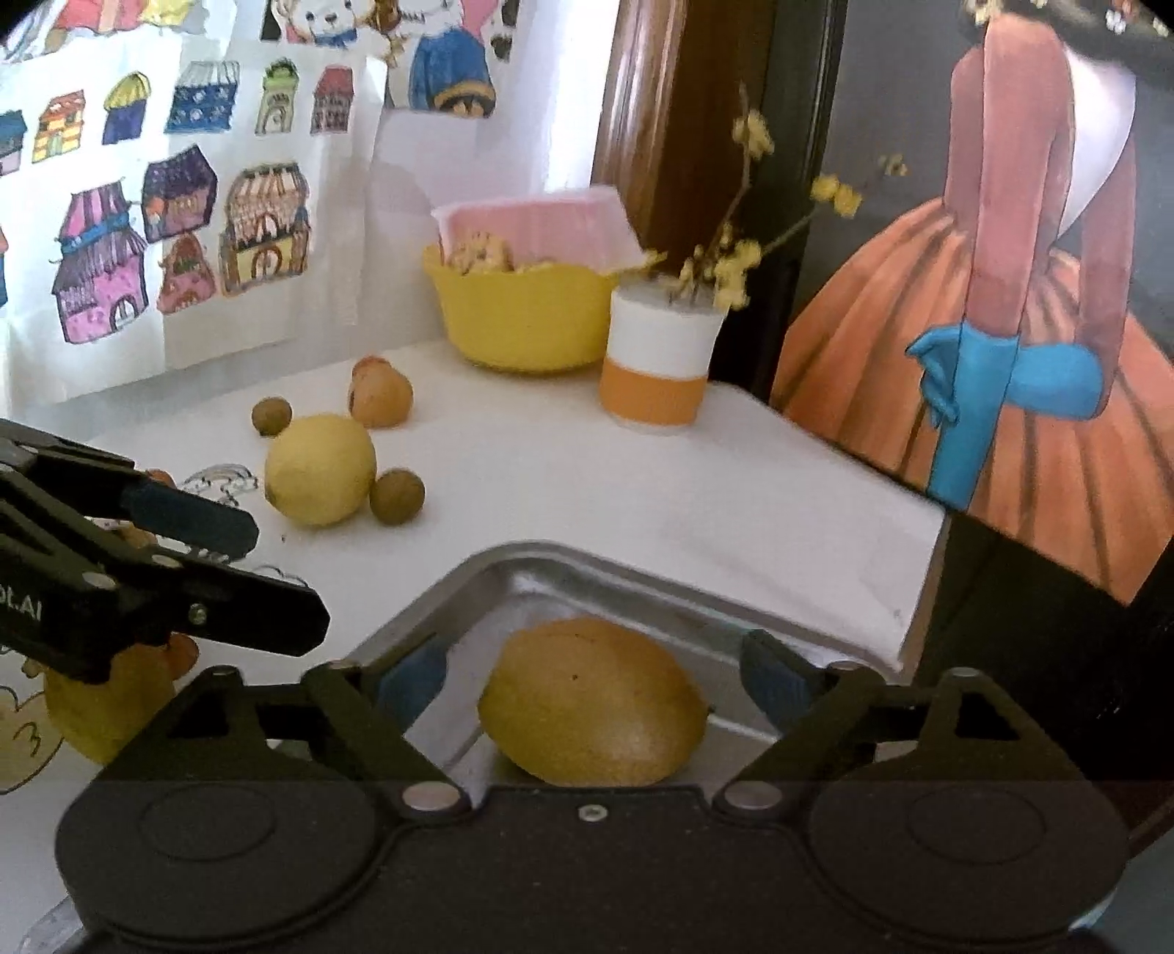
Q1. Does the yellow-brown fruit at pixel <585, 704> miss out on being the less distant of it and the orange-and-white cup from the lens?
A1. no

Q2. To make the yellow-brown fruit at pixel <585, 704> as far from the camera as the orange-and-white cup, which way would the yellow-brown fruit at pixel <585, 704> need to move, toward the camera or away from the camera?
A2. away from the camera

